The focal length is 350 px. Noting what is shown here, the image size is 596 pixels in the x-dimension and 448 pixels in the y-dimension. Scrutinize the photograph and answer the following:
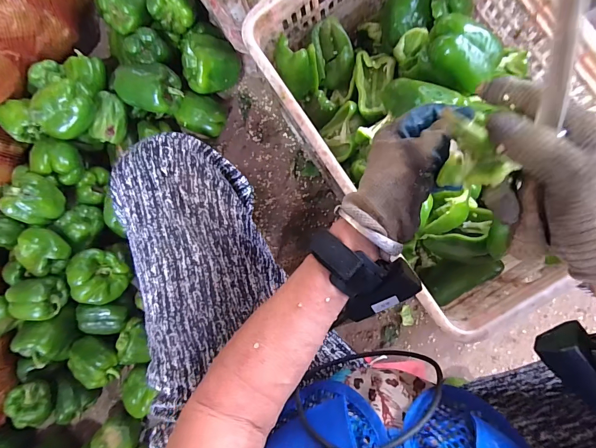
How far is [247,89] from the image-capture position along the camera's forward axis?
2.522ft

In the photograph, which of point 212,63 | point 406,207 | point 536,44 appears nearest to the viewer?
point 406,207

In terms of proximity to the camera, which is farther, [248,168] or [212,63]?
[248,168]

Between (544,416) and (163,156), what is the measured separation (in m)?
0.43

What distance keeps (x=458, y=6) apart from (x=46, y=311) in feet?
2.75

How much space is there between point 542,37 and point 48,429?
3.886 ft

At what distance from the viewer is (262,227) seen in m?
0.75

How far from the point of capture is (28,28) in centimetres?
64.9

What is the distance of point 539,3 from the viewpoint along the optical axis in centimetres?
44.2

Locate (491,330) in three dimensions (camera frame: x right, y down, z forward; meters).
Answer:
(0.235, 0.130, 0.423)

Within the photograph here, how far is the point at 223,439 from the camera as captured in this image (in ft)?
0.80

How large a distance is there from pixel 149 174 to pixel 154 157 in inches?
0.76

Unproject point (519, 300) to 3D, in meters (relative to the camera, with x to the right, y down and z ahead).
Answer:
(0.274, 0.095, 0.431)

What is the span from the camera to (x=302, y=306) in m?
0.28

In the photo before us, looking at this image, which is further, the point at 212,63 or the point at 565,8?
the point at 212,63

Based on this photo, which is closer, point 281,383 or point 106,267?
point 281,383

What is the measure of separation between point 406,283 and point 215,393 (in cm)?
18.6

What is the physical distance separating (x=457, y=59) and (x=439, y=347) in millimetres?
526

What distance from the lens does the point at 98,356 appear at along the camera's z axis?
708 mm

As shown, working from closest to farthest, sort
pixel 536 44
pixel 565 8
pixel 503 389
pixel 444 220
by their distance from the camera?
pixel 565 8
pixel 503 389
pixel 444 220
pixel 536 44

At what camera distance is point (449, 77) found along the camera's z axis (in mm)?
476

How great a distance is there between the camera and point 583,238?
0.21 metres

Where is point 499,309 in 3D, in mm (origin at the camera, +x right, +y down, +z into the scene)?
(252, 107, 436)
